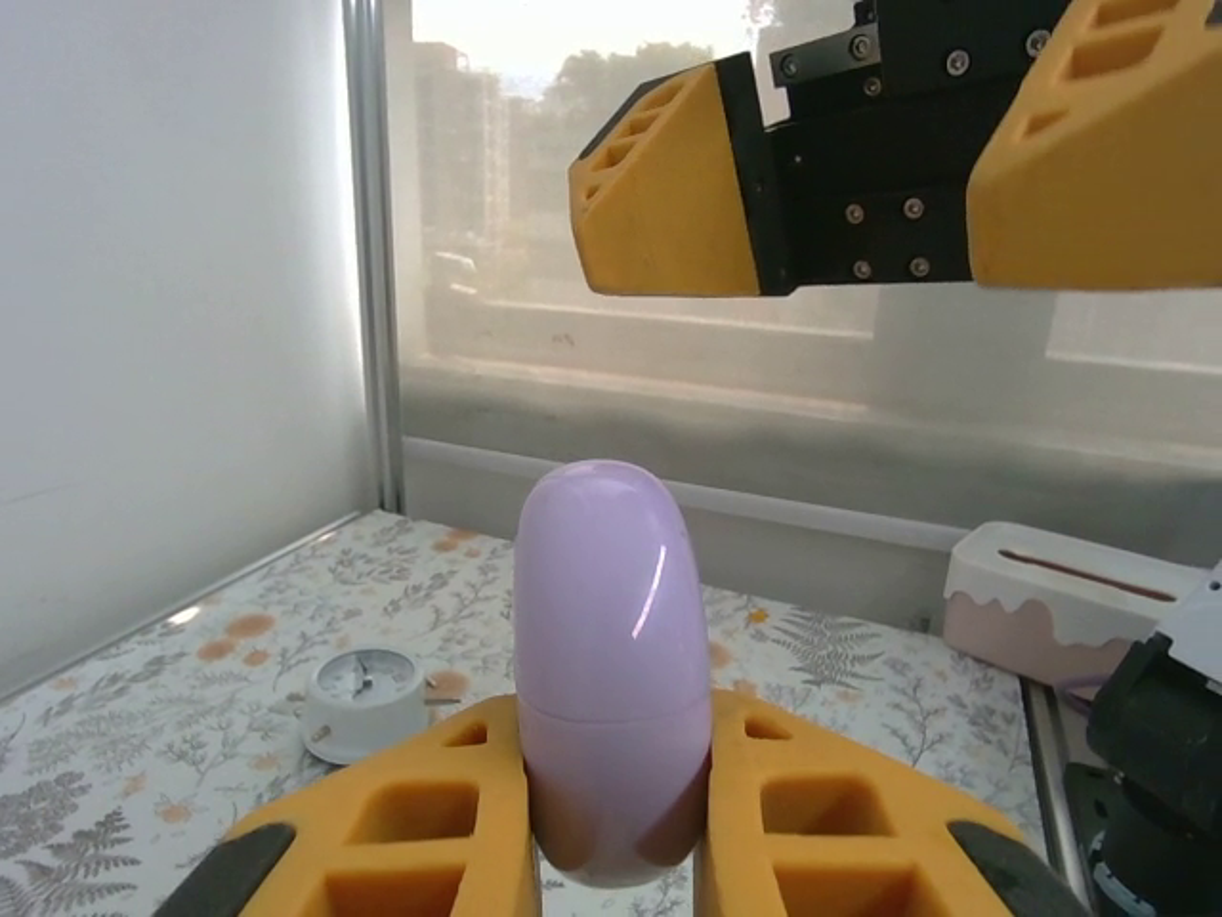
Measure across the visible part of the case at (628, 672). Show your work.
Physical size ≈ 2.0 cm
Edge pixels: (514, 678), (708, 669)
Size in the image = sqrt((708 - 514)^2 + (678 - 669)^2) = 194 px
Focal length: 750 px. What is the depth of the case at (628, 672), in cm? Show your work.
Distance from the camera = focal length * physical size / size in the image = 750 * 2.0 / 194 = 7.7 cm
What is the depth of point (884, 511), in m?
0.795
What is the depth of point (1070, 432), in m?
0.714
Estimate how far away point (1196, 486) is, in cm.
68.8
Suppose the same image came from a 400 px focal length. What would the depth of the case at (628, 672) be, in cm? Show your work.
Distance from the camera = focal length * physical size / size in the image = 400 * 2.0 / 194 = 4.1 cm
